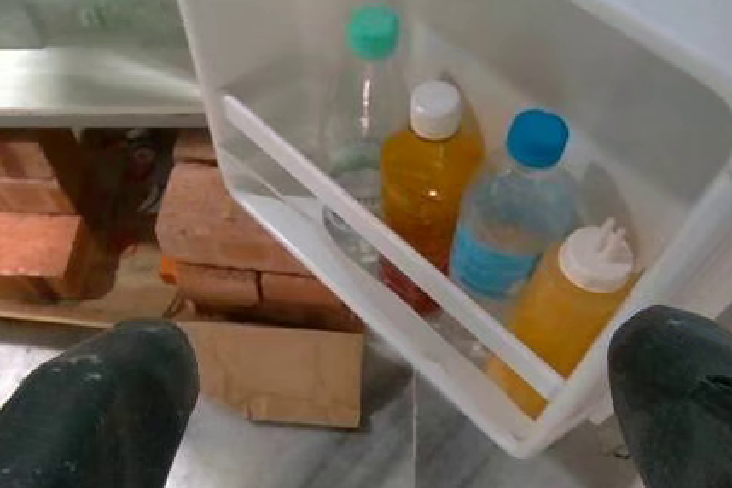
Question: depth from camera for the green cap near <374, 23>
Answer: Around 39.4 cm.

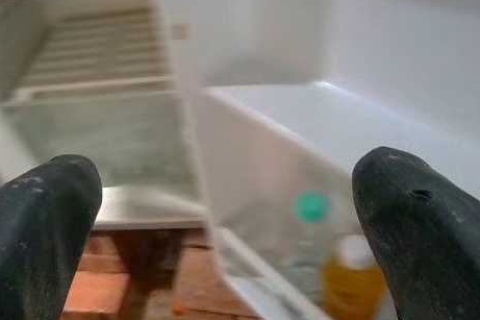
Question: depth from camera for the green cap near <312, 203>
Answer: Around 41.9 cm.

